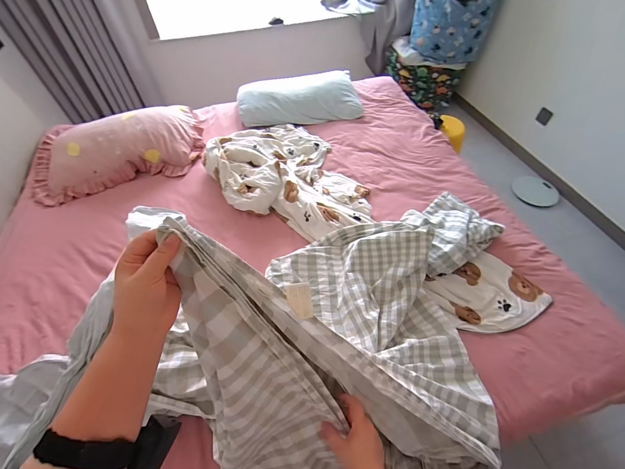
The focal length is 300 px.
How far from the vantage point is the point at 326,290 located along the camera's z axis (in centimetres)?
91.9

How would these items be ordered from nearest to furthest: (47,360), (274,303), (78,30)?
(274,303)
(47,360)
(78,30)

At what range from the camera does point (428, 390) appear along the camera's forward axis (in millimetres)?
639

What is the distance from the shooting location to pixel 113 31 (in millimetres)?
1807

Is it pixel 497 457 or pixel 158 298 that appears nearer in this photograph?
pixel 158 298

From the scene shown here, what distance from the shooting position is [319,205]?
43.27 inches

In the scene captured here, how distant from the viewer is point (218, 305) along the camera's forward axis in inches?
14.66

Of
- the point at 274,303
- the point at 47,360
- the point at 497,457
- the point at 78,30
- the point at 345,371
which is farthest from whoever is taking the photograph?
the point at 78,30

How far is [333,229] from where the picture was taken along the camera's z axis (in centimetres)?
106.1

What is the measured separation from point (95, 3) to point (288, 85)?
1.204 meters

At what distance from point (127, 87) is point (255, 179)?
154.9 centimetres

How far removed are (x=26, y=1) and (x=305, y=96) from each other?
1.585 metres

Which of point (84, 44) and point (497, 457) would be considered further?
point (84, 44)

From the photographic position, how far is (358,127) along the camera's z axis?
1.565 metres

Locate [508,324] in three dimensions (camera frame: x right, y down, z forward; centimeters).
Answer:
(59.2, 27.0, 89.5)

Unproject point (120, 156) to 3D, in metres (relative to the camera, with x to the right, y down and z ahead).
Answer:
(-0.816, -0.333, 1.261)

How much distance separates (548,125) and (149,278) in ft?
8.611

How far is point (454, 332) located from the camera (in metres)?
0.830

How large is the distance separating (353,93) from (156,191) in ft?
3.708

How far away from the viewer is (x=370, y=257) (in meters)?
0.930

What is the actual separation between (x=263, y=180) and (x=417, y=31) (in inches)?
77.26

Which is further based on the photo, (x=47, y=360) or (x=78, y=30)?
(x=78, y=30)

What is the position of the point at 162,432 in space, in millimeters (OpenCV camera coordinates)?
(-164, 216, 325)
